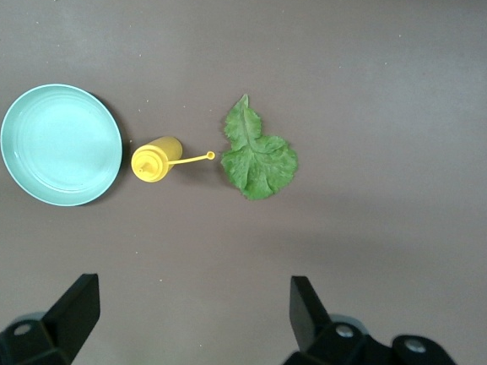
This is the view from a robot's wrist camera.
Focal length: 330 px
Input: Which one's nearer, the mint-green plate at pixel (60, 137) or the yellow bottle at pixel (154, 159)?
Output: the yellow bottle
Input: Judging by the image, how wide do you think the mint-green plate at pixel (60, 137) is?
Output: 19 centimetres
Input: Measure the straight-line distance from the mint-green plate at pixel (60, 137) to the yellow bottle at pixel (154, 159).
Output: 24 centimetres
